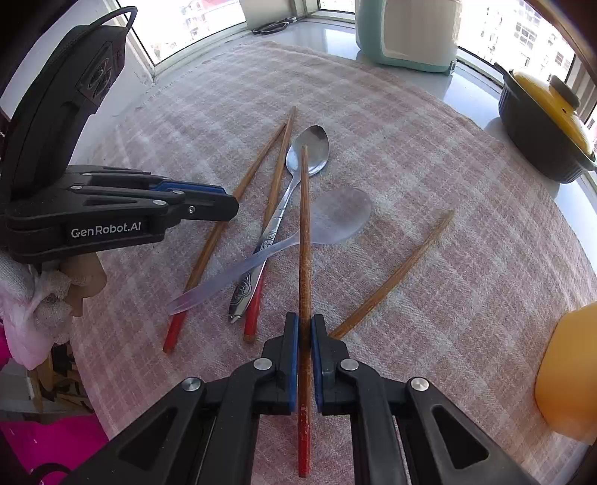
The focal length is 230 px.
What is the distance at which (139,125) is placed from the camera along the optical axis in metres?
0.264

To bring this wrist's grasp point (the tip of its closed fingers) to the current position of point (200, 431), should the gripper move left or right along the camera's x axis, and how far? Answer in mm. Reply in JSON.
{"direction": "left", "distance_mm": 34}

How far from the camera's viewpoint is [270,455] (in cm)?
11.1

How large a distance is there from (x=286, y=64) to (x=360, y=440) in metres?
0.394

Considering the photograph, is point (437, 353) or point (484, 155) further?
point (484, 155)

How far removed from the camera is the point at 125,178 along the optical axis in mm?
117

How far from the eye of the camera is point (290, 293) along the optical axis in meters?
0.144

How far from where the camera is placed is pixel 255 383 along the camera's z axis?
0.070 metres

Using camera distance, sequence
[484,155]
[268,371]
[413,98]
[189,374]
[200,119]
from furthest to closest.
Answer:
[200,119] → [413,98] → [484,155] → [189,374] → [268,371]

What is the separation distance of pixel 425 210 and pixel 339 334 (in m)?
0.107

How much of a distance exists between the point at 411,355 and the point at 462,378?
4.5 centimetres

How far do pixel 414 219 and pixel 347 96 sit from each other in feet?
0.531

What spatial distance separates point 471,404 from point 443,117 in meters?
0.268

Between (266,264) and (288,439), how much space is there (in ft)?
0.392

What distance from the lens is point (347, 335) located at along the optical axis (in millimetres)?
132

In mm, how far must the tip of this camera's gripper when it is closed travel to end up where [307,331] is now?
14

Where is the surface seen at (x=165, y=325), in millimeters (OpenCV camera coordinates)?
(-104, 50, 150)

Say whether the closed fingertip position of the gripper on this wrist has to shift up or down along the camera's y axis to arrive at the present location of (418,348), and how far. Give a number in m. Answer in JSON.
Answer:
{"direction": "down", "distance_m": 0.019}

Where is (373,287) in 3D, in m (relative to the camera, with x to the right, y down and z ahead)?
(0.046, 0.018, 0.138)

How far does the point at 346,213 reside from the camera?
0.513 ft

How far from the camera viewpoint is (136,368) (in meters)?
0.141

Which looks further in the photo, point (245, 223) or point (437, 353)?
point (245, 223)

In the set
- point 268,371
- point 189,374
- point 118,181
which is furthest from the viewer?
point 189,374

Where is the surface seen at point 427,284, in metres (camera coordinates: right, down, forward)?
(0.082, 0.016, 0.133)

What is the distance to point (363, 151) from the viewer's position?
171mm

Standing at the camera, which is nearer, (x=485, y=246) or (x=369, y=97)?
(x=485, y=246)

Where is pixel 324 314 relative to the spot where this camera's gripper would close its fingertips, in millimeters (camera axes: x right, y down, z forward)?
(14, -3, 8)
